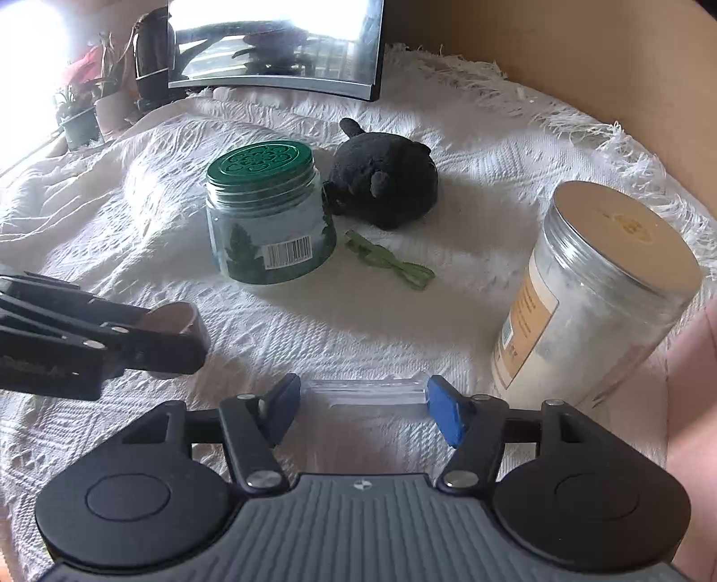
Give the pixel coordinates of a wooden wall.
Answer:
(582,53)

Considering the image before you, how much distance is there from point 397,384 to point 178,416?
4.45 inches

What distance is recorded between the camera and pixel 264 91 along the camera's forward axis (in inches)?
16.50

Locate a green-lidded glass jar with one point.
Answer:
(268, 215)

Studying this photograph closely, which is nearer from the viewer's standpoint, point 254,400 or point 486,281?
point 254,400

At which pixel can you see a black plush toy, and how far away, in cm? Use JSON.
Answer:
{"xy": [383, 178], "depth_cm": 21.4}

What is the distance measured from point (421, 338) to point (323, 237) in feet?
0.272

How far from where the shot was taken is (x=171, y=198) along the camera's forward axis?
246mm

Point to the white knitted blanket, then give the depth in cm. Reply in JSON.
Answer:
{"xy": [134, 201], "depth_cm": 30.2}

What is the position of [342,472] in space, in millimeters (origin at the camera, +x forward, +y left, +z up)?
(135, 9, -76)

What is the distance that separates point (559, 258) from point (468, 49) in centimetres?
30.9

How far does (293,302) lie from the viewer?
0.671 feet

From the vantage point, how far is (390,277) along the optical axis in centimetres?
21.9

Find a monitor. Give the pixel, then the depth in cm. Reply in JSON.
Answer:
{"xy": [278, 45], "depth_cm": 30.9}

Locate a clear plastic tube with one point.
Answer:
(365,389)

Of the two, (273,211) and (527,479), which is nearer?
(527,479)

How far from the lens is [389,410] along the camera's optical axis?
0.507 ft

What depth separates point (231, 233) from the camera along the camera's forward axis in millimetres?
174

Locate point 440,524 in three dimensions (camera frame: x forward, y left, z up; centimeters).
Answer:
(4.6, -1.3, -3.7)

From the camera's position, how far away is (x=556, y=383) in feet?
0.405

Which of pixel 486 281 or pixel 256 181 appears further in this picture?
pixel 486 281

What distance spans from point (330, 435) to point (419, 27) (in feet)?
1.375

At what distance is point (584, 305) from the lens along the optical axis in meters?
0.098
